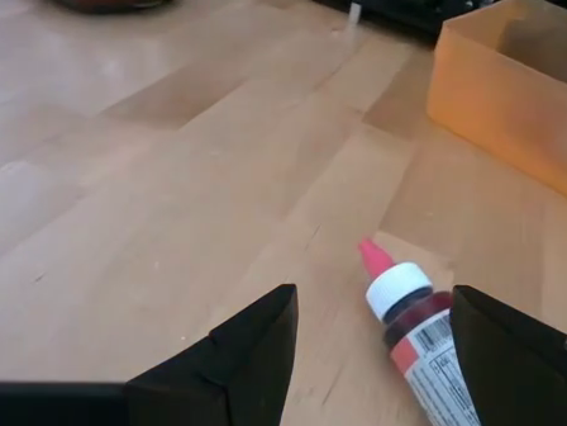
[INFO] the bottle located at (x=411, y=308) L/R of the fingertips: Right
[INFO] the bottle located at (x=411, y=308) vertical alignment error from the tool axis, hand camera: 28 mm down
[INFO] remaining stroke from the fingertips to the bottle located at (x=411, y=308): 44 mm
